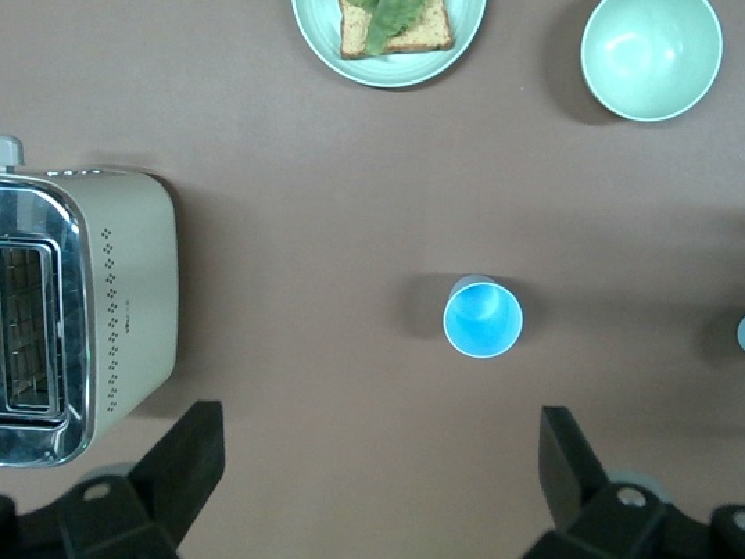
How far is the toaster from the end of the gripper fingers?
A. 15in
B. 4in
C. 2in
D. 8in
A
